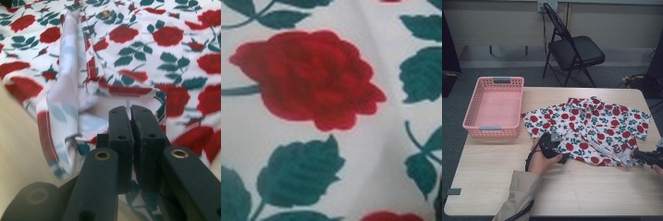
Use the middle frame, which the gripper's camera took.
Camera distance of the fabric seen at (302, 64)?
Options: 5.0 inches | 2.8 inches | 8.9 inches | 15.7 inches
5.0 inches
How far is the surface at (307, 7) from me, looking through this camera?
Options: 5.5 inches | 2.9 inches
5.5 inches
What's the length of the vector from the surface at (285, 160) to the surface at (309, 69)?
Options: 1.1 inches | 1.9 inches
1.1 inches
Checking: how far is the fabric seen at (302, 64) from the surface at (385, 69)?
0.9 inches.
Find the real distance, not the image one, between the surface at (307, 7) and the surface at (285, 130).
Options: 0.8 inches | 1.7 inches
1.7 inches
Depth check: is the surface at (285, 160) in front of the surface at (385, 69) from the camera's point of view?
Options: No | Yes
Yes
